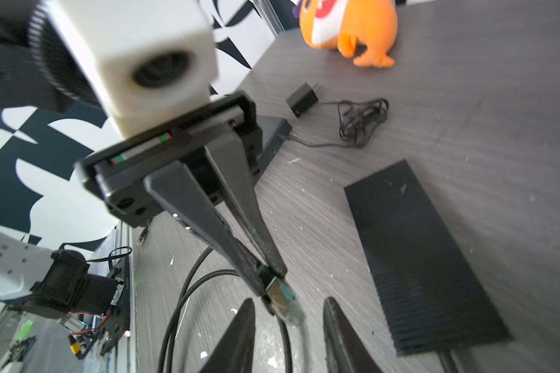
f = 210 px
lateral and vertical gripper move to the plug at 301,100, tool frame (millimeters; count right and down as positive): [24, -46]
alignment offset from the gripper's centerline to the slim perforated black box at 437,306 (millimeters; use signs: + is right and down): [101, 45]
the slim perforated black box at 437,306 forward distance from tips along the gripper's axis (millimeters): 30
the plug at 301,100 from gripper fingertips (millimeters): 338
